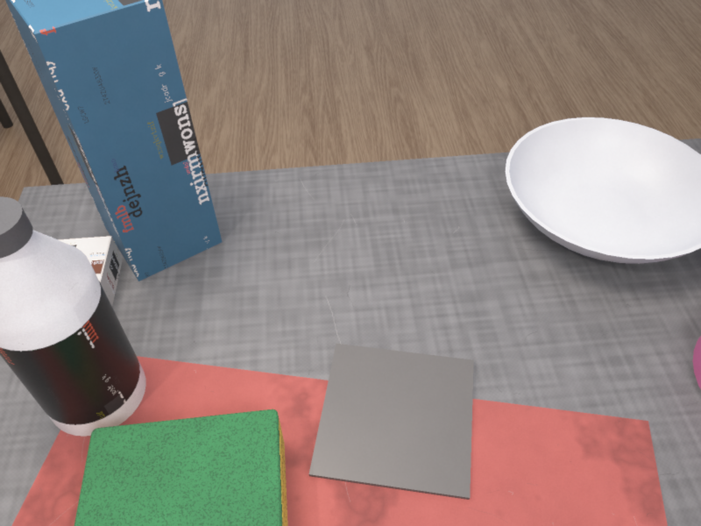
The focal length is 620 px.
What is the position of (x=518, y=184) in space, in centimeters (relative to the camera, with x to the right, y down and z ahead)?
(13.9, -6.5, 51.0)

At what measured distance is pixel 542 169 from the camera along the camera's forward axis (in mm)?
537

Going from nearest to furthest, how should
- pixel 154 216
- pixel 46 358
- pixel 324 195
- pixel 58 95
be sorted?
pixel 46 358 → pixel 58 95 → pixel 154 216 → pixel 324 195

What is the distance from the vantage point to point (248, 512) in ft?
1.04

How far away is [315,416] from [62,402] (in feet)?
0.49

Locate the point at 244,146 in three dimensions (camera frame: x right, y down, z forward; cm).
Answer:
(-28.5, -31.1, 165.1)

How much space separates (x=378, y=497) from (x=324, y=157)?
1.32 m

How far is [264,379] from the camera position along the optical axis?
1.361 ft

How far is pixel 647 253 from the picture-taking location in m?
0.47

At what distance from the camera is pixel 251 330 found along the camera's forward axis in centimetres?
44.5

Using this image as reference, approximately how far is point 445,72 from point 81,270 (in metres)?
1.72

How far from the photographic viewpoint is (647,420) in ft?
1.29

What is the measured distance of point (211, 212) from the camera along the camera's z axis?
1.566 ft

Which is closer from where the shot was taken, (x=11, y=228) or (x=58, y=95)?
(x=11, y=228)

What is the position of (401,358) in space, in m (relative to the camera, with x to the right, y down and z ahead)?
(0.035, 0.065, 0.421)

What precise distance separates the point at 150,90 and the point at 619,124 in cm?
39.3

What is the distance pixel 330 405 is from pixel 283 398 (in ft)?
0.11

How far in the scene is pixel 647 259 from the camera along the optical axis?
17.06 inches

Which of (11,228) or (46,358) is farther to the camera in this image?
(46,358)

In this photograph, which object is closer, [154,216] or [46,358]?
[46,358]

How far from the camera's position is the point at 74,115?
0.37 metres

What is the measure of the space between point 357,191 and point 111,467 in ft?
1.00

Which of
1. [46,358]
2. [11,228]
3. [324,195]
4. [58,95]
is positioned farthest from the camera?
[324,195]
